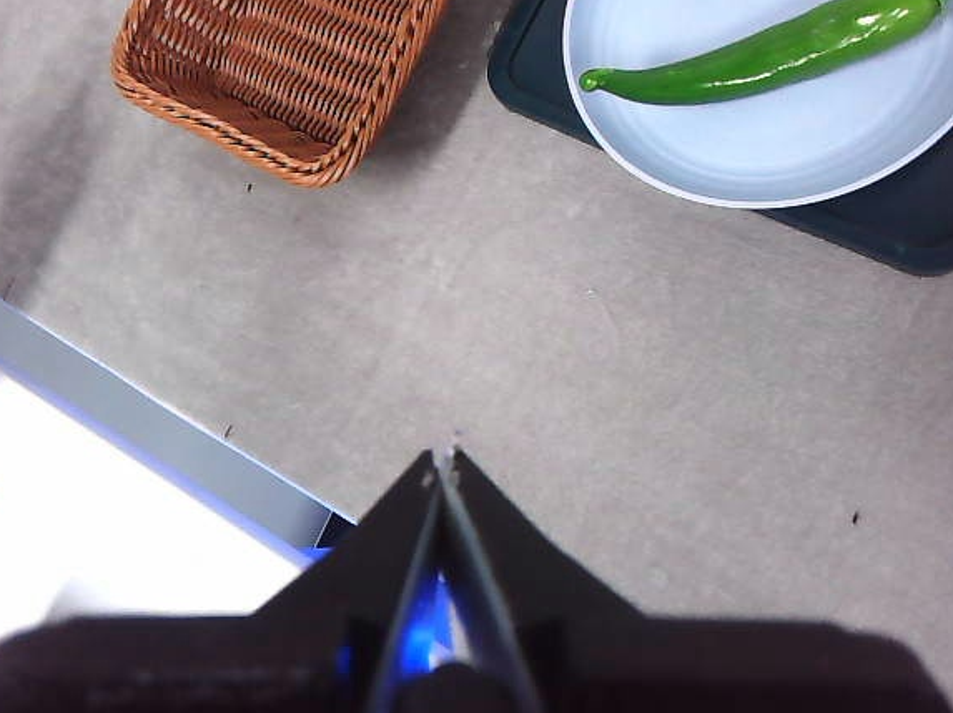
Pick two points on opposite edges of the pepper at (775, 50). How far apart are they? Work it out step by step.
Physical span ≈ 2.8 cm
Endpoints: (768, 29), (786, 84)
Span in the image = sqrt((786 - 768)^2 + (84 - 29)^2) = 58 px
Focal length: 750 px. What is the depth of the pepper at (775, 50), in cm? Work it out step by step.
Distance = focal length * physical span / span in the image = 750 * 2.8 / 58 = 36.2 cm
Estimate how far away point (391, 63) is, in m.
0.393
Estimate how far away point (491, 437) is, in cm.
41.1
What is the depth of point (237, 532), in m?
0.452
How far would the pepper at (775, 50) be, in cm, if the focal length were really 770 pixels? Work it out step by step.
Distance = focal length * physical span / span in the image = 770 * 2.8 / 58 = 37.2 cm
